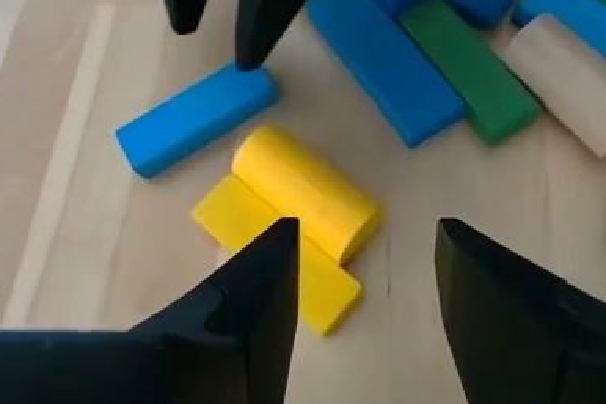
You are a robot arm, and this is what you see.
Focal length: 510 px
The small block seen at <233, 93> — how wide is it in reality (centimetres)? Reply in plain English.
A grasp on the small block seen at <233, 93> requires a jaw opening of about 2.7 centimetres.
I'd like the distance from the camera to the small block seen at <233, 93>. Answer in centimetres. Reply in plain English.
In this image, the depth of the small block seen at <233, 93> is roughly 23.7 centimetres.
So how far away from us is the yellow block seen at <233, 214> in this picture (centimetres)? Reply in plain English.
From where the picture was taken, the yellow block seen at <233, 214> is about 21.0 centimetres away.
